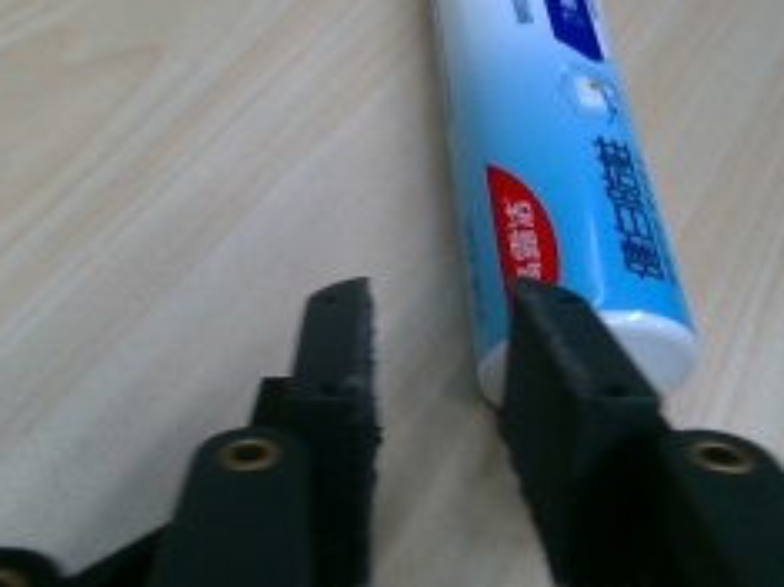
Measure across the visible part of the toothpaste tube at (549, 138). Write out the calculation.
Physical size: about 3.8 cm
Endpoints: (448, 152), (633, 128)
Size in the image = sqrt((633 - 448)^2 + (152 - 128)^2) = 187 px
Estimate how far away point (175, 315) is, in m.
0.146
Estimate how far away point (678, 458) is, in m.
0.069
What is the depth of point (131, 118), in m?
0.168
